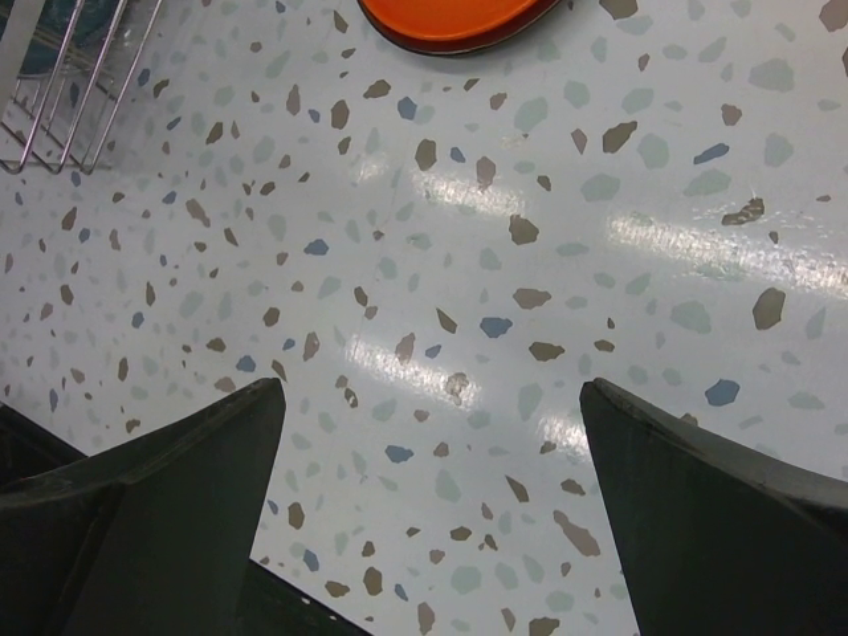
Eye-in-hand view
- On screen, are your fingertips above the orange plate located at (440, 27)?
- No.
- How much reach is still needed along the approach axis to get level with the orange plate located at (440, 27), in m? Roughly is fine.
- 0.23 meters along the approach axis.
